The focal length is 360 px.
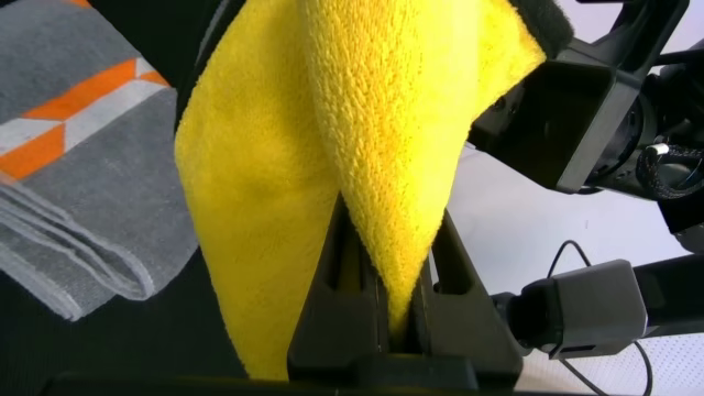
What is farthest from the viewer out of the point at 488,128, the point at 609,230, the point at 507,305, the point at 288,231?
the point at 609,230

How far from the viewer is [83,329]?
0.773 ft

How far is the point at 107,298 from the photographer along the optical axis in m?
0.238

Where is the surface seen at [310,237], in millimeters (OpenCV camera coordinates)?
(-11, 13, 117)

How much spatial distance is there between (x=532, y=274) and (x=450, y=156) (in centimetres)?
68.7

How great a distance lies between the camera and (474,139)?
0.189m

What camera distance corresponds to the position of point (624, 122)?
0.584ft

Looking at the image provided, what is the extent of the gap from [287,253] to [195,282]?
211 mm

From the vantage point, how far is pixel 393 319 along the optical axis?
8.0 centimetres

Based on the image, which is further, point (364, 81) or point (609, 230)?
point (609, 230)

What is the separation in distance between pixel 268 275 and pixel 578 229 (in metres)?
0.681

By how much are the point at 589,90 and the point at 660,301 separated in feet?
1.059

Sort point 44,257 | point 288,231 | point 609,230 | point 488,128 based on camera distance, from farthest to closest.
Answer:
point 609,230 > point 44,257 > point 488,128 > point 288,231

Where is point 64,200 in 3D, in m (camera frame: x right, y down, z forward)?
(-0.173, 0.003, 0.216)

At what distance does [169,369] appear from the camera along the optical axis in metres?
0.264

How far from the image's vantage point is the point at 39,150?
0.216 meters

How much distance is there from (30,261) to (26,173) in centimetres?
5.3

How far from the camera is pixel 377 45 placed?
69 mm

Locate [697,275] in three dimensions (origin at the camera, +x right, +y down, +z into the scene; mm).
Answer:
(329, 74, 329)

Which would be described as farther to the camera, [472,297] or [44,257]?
[44,257]

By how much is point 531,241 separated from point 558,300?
270mm

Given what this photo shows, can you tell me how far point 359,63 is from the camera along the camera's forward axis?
7.1 cm

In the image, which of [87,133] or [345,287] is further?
[87,133]
